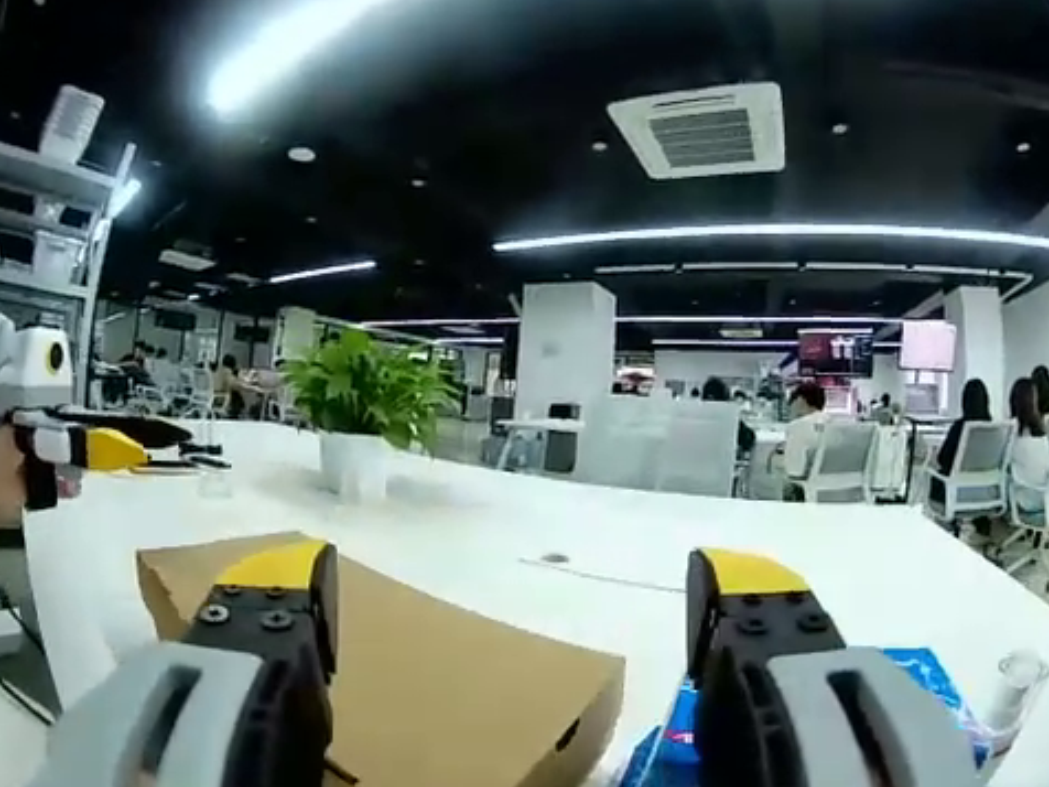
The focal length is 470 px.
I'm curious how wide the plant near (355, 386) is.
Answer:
~6.9 in
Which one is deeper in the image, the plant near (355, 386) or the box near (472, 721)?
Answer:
the plant
